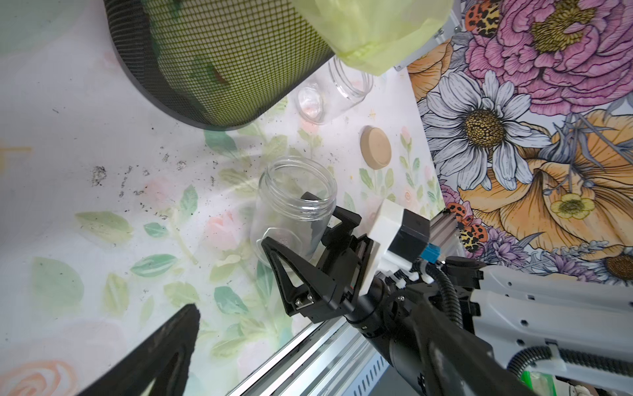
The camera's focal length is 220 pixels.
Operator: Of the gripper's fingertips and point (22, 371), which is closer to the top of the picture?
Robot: the gripper's fingertips
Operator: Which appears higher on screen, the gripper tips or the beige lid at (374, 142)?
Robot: the beige lid at (374, 142)
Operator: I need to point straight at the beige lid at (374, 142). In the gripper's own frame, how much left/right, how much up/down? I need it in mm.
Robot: 135 to the right / 35 down
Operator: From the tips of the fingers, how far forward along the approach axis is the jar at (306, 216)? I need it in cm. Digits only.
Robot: 13
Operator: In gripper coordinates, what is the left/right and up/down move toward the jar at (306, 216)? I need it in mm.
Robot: 3 to the left / 35 down
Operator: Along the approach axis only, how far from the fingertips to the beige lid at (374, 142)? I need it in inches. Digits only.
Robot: 15
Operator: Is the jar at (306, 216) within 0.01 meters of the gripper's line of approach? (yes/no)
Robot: no
